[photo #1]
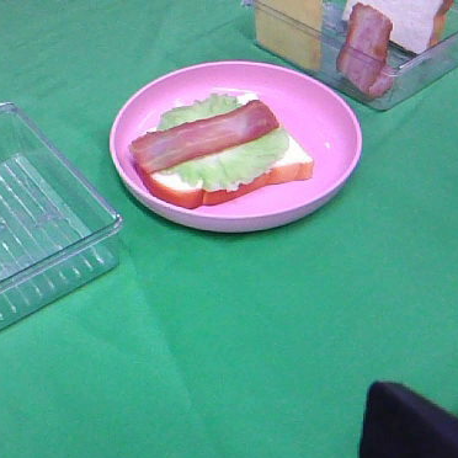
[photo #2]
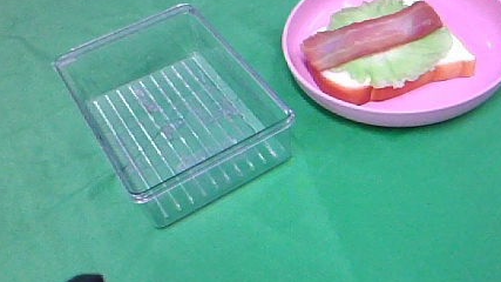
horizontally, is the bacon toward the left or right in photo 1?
Left.

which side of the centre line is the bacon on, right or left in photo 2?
Right.

